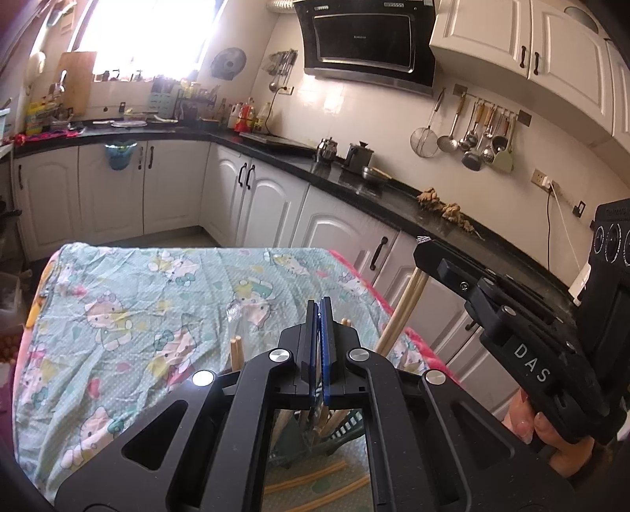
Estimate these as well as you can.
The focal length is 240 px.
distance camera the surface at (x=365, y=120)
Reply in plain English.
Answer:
The surface at (x=365, y=120) sits about 4.1 ft away.
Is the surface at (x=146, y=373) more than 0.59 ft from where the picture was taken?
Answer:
yes
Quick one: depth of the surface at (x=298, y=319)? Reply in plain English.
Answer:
Roughly 1.5 ft from the viewpoint.
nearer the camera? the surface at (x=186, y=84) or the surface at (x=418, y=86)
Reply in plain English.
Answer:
The surface at (x=418, y=86), it seems.
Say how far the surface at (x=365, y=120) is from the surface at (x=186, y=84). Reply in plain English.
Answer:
Around 4.4 ft.
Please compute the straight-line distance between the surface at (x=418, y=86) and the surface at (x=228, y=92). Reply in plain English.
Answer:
My estimate is 4.8 ft.
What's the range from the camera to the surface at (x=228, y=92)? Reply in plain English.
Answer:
5.2 ft, roughly.
